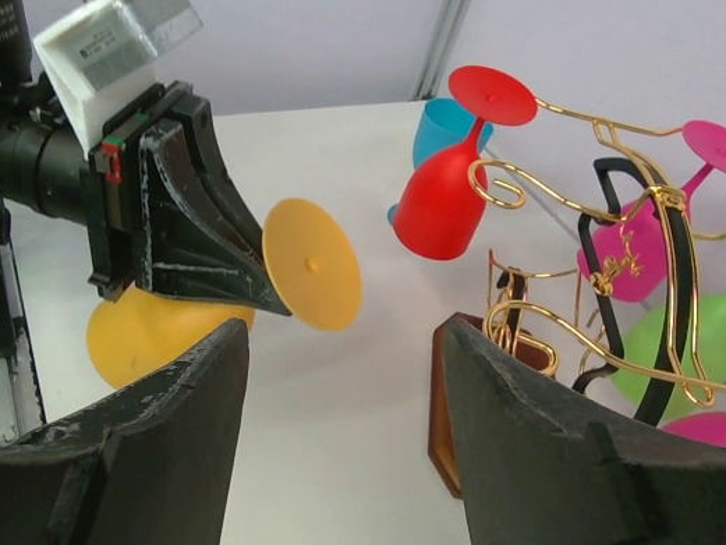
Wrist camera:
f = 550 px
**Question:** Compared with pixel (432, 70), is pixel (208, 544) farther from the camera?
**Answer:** No

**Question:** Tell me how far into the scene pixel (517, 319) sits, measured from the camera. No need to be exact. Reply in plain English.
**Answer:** Around 601 mm.

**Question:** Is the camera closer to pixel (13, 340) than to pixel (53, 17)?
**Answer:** Yes

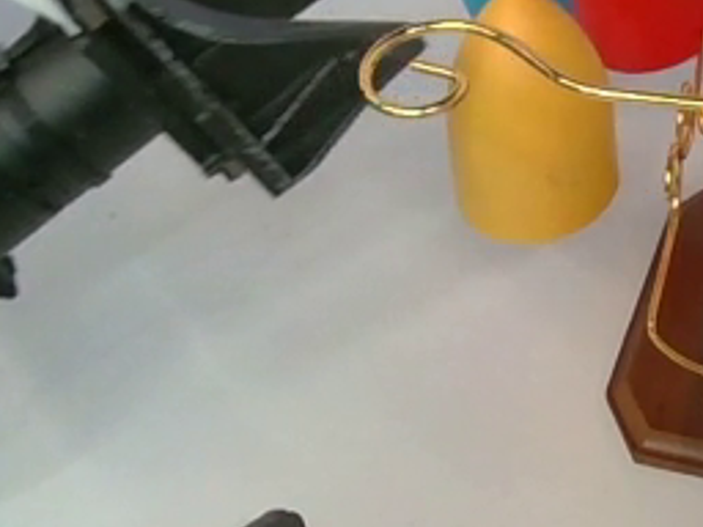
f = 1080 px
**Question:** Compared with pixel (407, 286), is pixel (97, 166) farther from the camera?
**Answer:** No

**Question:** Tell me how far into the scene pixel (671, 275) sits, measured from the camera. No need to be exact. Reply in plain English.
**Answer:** Around 575 mm.

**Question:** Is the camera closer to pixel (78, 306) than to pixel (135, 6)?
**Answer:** No

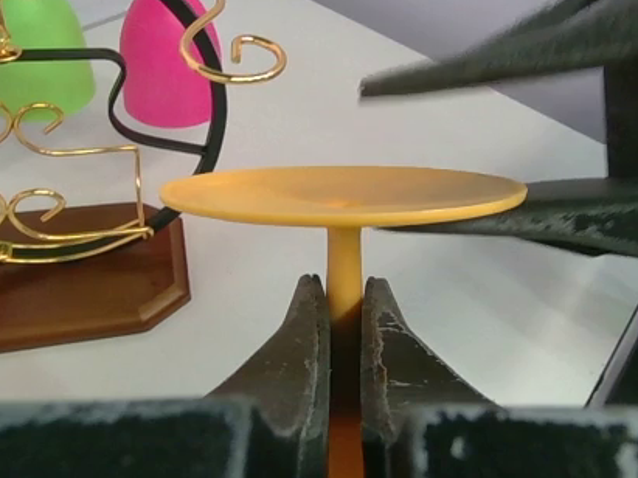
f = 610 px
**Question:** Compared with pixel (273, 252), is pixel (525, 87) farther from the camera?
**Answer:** Yes

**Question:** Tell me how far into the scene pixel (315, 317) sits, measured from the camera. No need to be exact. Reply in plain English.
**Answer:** Around 117 mm.

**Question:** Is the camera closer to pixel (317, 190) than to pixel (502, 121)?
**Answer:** Yes

